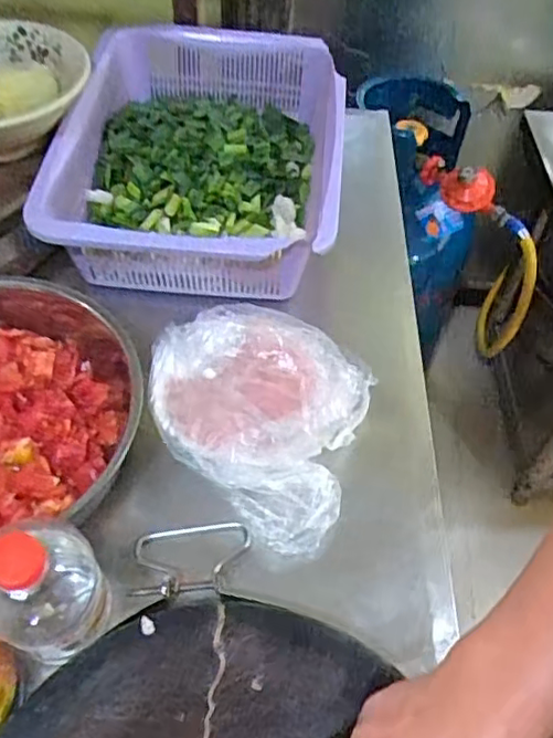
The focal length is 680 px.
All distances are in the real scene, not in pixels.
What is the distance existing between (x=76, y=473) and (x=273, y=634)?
202mm

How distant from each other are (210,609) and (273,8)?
42.83 inches

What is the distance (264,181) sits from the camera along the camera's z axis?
2.401 ft

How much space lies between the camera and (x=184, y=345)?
57.8 centimetres

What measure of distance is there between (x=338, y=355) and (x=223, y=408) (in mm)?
102

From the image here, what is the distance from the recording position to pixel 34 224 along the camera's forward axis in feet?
1.968

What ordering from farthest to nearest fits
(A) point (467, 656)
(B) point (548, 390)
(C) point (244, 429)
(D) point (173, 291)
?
(B) point (548, 390) > (D) point (173, 291) > (C) point (244, 429) > (A) point (467, 656)

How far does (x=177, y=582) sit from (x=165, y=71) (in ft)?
2.046

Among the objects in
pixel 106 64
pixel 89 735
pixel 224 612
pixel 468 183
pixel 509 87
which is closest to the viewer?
pixel 89 735

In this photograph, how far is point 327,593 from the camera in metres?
0.508

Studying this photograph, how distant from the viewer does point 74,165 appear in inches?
27.51

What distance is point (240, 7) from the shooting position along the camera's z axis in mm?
1205

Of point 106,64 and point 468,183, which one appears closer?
point 106,64

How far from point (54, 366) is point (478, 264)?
2.921ft

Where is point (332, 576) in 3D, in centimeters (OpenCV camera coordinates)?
(4.3, 15.7, 51.4)

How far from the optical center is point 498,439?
1.556 metres

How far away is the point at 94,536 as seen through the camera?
21.33 inches

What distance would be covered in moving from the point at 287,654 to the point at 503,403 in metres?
1.187

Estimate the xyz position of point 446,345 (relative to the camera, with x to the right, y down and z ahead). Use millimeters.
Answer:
(359, -50, 1443)

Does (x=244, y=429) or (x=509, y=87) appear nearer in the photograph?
(x=244, y=429)

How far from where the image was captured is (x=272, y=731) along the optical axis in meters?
0.425

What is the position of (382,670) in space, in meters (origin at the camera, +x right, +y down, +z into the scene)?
(0.069, 0.197, 0.441)

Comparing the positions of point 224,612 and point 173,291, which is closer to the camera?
point 224,612
